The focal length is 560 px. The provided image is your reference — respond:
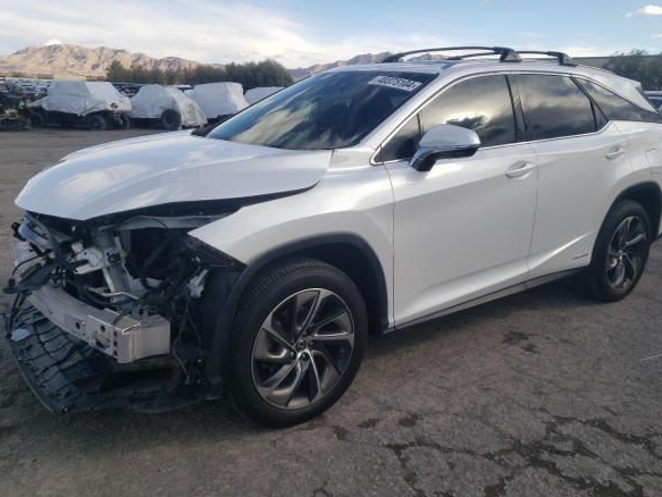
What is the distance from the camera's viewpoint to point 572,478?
8.40 feet

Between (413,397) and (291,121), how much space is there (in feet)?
6.02

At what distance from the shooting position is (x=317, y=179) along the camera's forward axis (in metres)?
2.80

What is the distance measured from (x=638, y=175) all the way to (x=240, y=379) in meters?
3.56

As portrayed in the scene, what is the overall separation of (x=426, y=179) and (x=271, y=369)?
132 centimetres

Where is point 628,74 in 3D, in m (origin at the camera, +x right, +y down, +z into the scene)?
(22.78, -13.34, 42.89)

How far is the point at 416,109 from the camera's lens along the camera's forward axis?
321cm

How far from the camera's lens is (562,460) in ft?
8.82

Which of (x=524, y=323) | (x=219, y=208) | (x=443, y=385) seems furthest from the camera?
(x=524, y=323)

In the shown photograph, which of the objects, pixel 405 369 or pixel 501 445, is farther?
pixel 405 369

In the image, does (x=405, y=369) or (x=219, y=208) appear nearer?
(x=219, y=208)

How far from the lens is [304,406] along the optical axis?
9.44ft

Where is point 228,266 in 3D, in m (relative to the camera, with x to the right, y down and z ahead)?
(-0.45, 0.08, 2.50)

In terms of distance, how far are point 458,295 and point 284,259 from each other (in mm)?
1245

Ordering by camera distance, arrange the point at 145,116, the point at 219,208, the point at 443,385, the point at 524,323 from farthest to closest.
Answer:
the point at 145,116, the point at 524,323, the point at 443,385, the point at 219,208

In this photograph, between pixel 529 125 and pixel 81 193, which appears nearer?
pixel 81 193

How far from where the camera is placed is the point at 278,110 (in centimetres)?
386

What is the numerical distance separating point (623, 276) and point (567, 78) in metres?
1.70

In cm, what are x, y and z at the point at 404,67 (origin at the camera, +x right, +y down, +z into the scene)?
(49, -119, 372)

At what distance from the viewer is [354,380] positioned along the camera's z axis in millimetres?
3385

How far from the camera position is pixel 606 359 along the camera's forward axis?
3743 mm

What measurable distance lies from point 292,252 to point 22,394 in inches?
69.7

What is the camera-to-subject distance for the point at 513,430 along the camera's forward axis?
2912 millimetres
